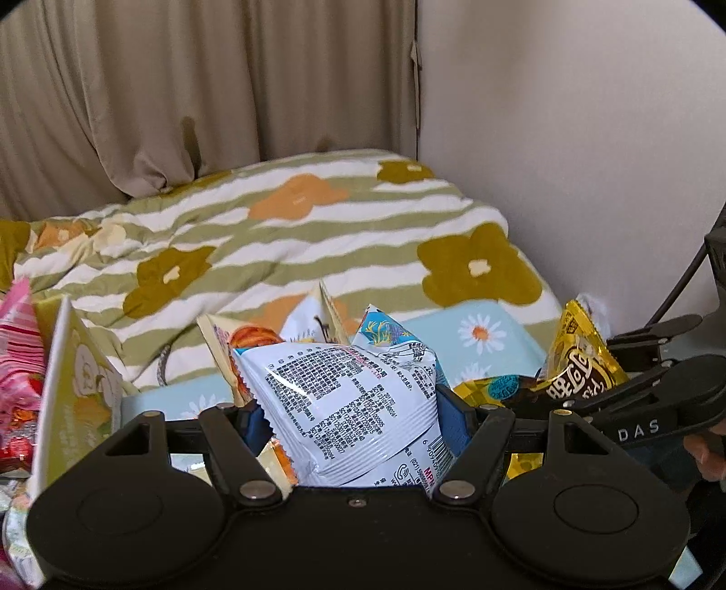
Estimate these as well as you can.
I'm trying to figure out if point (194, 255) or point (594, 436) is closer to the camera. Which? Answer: Point (594, 436)
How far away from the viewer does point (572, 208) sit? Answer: 27.5 inches
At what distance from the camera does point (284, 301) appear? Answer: 25.1 inches
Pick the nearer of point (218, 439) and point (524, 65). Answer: Point (218, 439)
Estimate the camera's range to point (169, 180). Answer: 40.3 inches
